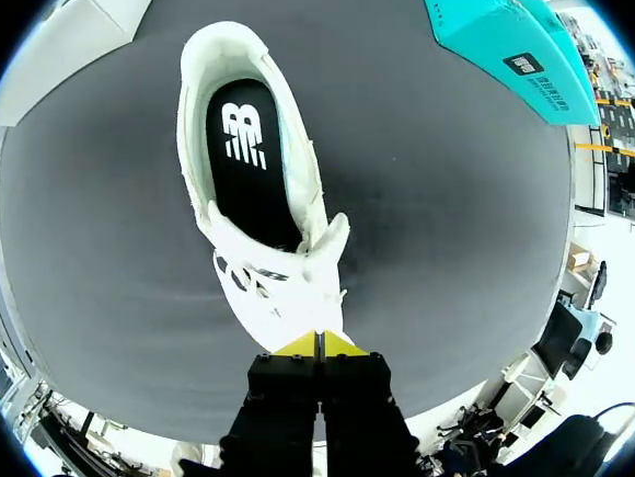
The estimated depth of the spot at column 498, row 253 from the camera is 11.6 inches.
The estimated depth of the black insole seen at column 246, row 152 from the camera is 6.5 inches.
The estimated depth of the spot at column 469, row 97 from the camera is 8.9 inches.
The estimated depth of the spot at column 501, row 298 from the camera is 12.9 inches.
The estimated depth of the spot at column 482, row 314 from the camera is 12.6 inches.
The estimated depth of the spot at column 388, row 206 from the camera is 9.4 inches.
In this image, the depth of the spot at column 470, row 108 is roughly 9.1 inches.
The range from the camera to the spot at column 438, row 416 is 69.8 inches.
